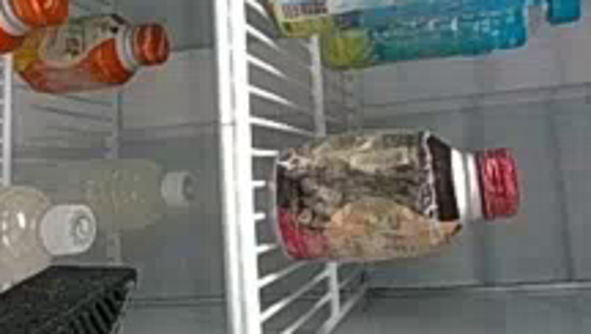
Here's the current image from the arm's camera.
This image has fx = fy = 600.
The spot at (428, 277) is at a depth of 24.2 inches.
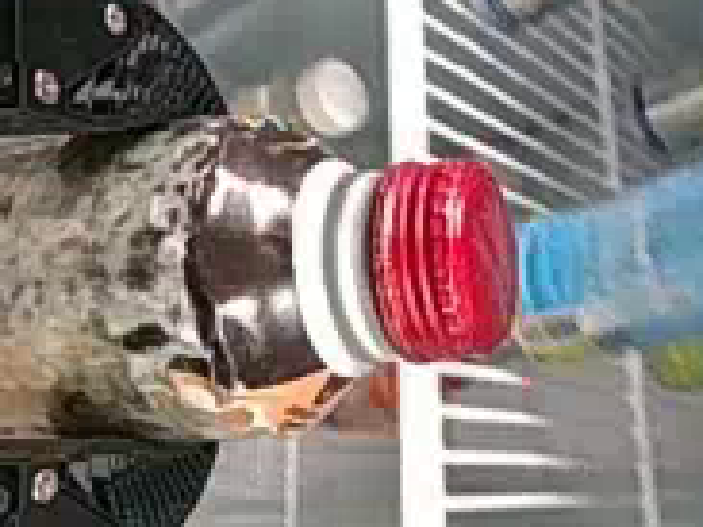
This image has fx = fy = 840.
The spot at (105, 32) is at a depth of 5.7 inches.
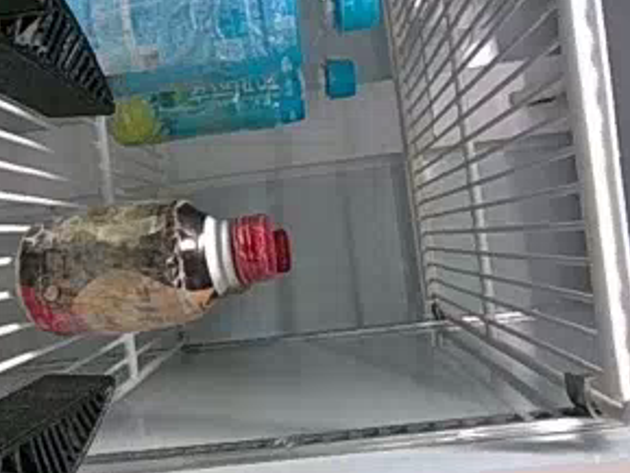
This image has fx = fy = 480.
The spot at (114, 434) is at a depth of 10.7 inches.
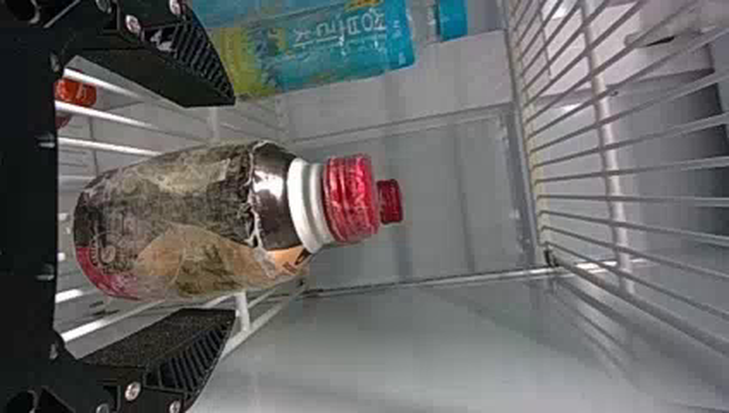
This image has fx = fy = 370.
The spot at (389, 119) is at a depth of 17.6 inches.
